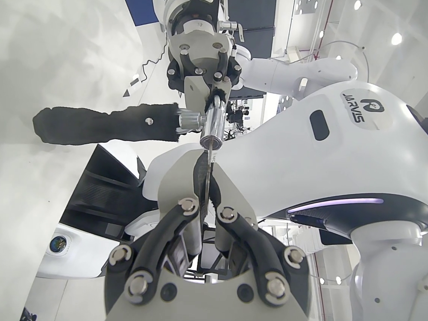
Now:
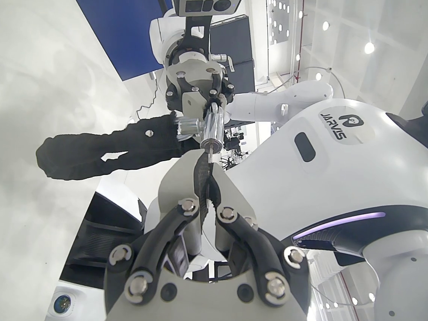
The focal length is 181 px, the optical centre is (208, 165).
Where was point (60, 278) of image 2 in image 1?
[59, 222]
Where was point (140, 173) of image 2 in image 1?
hidden
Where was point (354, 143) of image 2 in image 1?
[370, 128]
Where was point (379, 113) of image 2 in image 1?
[400, 104]
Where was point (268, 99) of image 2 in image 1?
[289, 69]
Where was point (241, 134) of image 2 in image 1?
[246, 108]
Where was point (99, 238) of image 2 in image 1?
[97, 188]
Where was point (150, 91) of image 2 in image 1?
[158, 44]
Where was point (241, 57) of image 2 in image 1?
[261, 22]
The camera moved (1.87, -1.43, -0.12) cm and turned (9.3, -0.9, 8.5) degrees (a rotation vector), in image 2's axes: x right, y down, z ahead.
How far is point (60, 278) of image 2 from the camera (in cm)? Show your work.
In image 1: (59, 222)
Lens distortion: too large to triangulate
Depth by eye ≈ 49.1 cm
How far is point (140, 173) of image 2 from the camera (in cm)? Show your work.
In image 1: hidden, so can't triangulate
Depth by eye ≈ 161.4 cm
